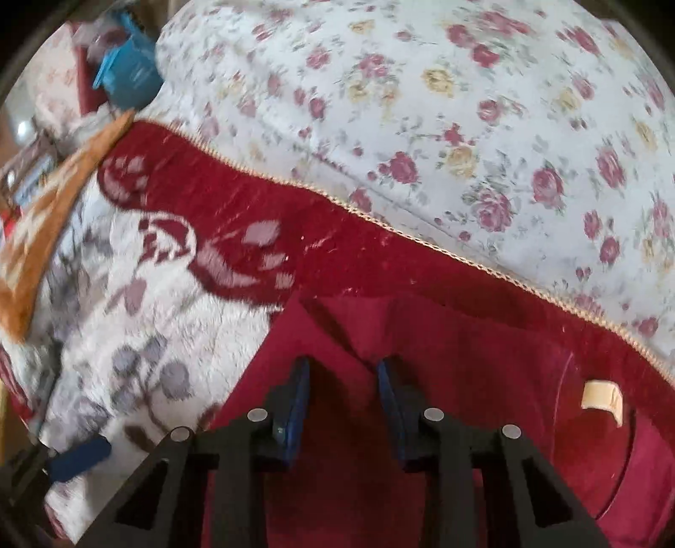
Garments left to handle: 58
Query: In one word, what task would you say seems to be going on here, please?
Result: Folding
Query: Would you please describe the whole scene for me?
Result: A gripper with dark fingers is positioned over a dark red piece of fabric. Beneath and around it are a plush cream and red patterned blanket with a braided edge and a white cloth printed with pink and yellow flowers. A blue object and some other items are partly visible in the upper left.
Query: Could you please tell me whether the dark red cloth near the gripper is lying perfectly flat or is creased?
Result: The dark red cloth is creased, with a raised fold near the gripper.
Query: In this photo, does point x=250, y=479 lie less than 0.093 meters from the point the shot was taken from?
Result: yes
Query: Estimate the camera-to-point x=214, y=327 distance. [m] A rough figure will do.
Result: 0.15 meters
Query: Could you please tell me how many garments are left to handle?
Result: 58 garments
